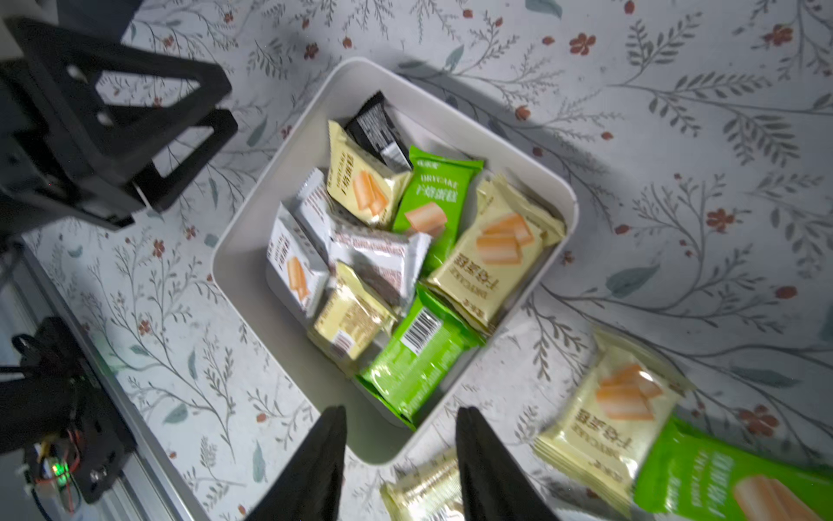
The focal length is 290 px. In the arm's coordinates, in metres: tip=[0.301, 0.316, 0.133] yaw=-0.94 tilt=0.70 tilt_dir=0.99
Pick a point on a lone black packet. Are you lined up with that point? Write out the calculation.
Lone black packet: at (376, 128)
Where the gripper would land if lowered vertically: (446, 371)
Offset right in the image ≈ -0.053 m
Offset up in the image ≈ 0.166 m
Image right, in the arm's axes = (cos(yaw), sin(yaw)) = (cos(-0.94), sin(-0.94)) = (0.590, -0.808)
Image up, in the arm's axes = (-sin(yaw), cos(yaw)) = (0.808, 0.590)
Move = offset right · image right + offset up · image up = -0.053 · (0.590, -0.808) + 0.166 · (0.808, 0.590) = (0.103, 0.141) m
New position = tip + move = (0.301, 0.316) + (0.103, 0.141) = (0.404, 0.457) m
Distance to move = √(0.103² + 0.141²) = 0.175 m
Lined up (within 0.02 m)? 0.175 ≥ 0.02, so no
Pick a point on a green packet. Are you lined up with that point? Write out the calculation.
Green packet: at (414, 356)
Where the gripper would land if lowered vertically: (446, 371)
Offset right in the image ≈ -0.018 m
Offset up in the image ≈ 0.007 m
Image right, in the arm's axes = (cos(yaw), sin(yaw)) = (cos(-0.94), sin(-0.94)) = (0.590, -0.808)
Image up, in the arm's axes = (-sin(yaw), cos(yaw)) = (0.808, 0.590)
Move = offset right · image right + offset up · image up = -0.018 · (0.590, -0.808) + 0.007 · (0.808, 0.590) = (-0.005, 0.019) m
New position = tip + move = (0.301, 0.316) + (-0.005, 0.019) = (0.296, 0.335) m
Distance to move = √((-0.005)² + 0.019²) = 0.01965 m
Lined up (within 0.02 m)? 0.01965 < 0.02, so yes
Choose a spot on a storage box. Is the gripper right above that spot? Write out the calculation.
Storage box: at (289, 153)
Where the gripper would land if lowered vertically: (446, 371)
Offset right in the image ≈ -0.111 m
Offset up in the image ≈ 0.140 m
Image right, in the arm's axes = (cos(yaw), sin(yaw)) = (cos(-0.94), sin(-0.94)) = (0.590, -0.808)
Image up, in the arm's axes = (-sin(yaw), cos(yaw)) = (0.808, 0.590)
Move = offset right · image right + offset up · image up = -0.111 · (0.590, -0.808) + 0.140 · (0.808, 0.590) = (0.048, 0.172) m
New position = tip + move = (0.301, 0.316) + (0.048, 0.172) = (0.349, 0.488) m
Distance to move = √(0.048² + 0.172²) = 0.179 m
Lined up (within 0.02 m)? 0.179 ≥ 0.02, so no
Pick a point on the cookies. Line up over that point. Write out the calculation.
Cookies: at (383, 262)
Where the gripper would land if lowered vertically: (446, 371)
Offset right in the image ≈ -0.039 m
Offset up in the image ≈ 0.063 m
Image right, in the arm's axes = (cos(yaw), sin(yaw)) = (cos(-0.94), sin(-0.94)) = (0.590, -0.808)
Image up, in the arm's axes = (-sin(yaw), cos(yaw)) = (0.808, 0.590)
Move = offset right · image right + offset up · image up = -0.039 · (0.590, -0.808) + 0.063 · (0.808, 0.590) = (0.028, 0.069) m
New position = tip + move = (0.301, 0.316) + (0.028, 0.069) = (0.329, 0.385) m
Distance to move = √(0.028² + 0.069²) = 0.074 m
Already lined up (within 0.02 m)? 0.074 ≥ 0.02, so no
